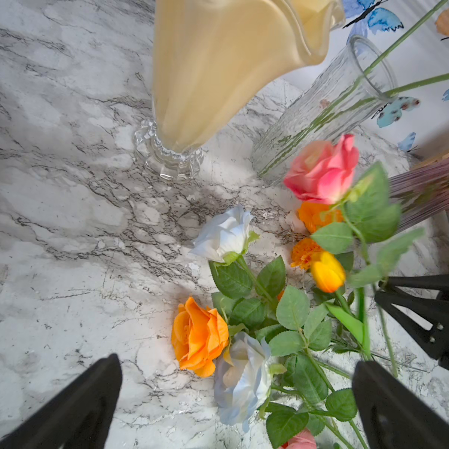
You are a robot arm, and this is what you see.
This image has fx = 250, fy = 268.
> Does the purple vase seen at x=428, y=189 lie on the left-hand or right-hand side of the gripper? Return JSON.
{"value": "right"}
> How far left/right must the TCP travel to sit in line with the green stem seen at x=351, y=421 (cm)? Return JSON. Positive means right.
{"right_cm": 14.8}
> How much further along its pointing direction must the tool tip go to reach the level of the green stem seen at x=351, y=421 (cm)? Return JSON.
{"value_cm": 12.1}
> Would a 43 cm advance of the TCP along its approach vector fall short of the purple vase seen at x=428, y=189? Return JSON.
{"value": false}
